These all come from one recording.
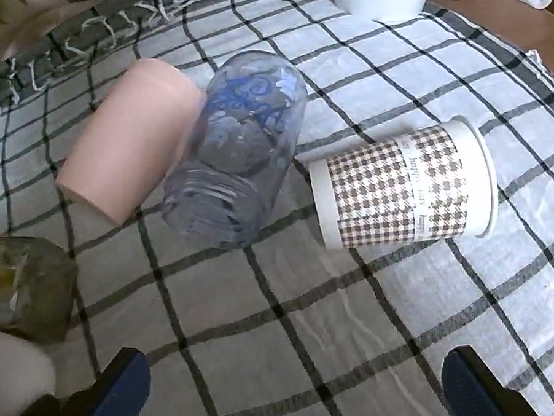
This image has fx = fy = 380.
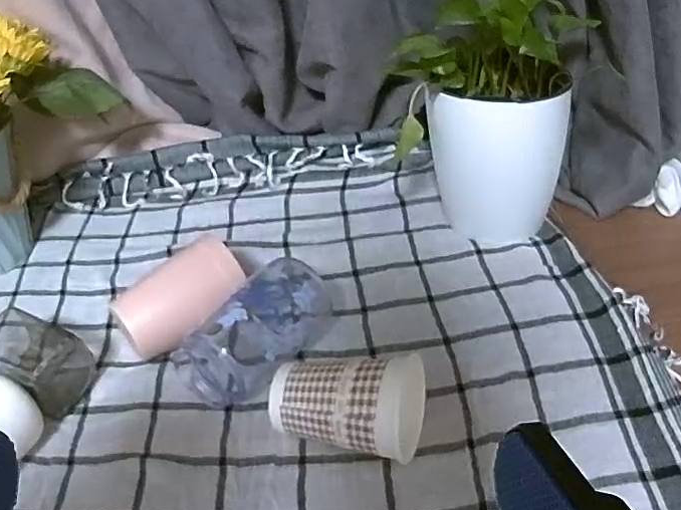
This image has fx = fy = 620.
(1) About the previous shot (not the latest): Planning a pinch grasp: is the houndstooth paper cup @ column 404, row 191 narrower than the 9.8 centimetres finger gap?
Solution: yep
